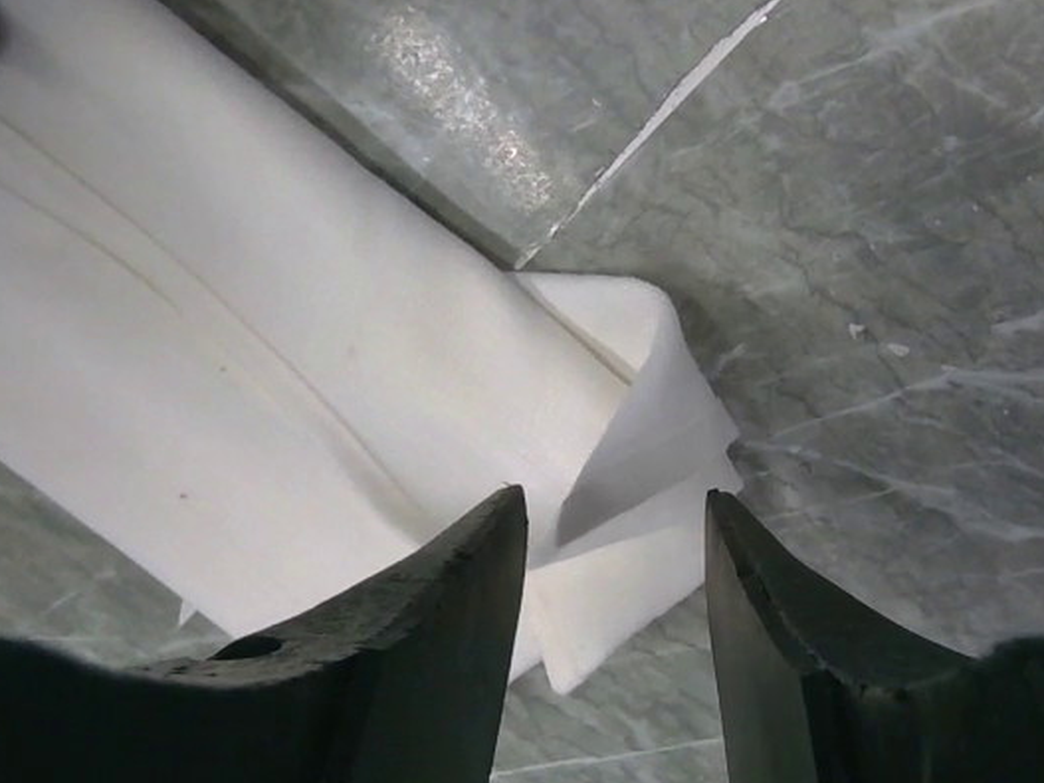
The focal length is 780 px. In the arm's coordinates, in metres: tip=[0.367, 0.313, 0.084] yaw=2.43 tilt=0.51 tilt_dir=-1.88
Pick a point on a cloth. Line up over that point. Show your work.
Cloth: at (260, 373)
Going straight down, the gripper lands at: (651, 433)
Gap right in the picture ≈ -0.118 m
Gap up in the picture ≈ 0.000 m
Picture right, in the arm's axes = (cos(yaw), sin(yaw)) = (cos(2.43), sin(2.43)) = (-0.757, 0.653)
Picture up, in the arm's axes = (-sin(yaw), cos(yaw)) = (-0.653, -0.757)
Move = gap right · picture right + gap up · picture up = -0.118 · (-0.757, 0.653) + 0.000 · (-0.653, -0.757) = (0.089, -0.077) m
Goal = tip + move = (0.367, 0.313) + (0.089, -0.077) = (0.456, 0.236) m
Length of the move = √(0.089² + (-0.077)²) = 0.118 m
Lined up already (within 0.02 m)? 0.118 ≥ 0.02, so no
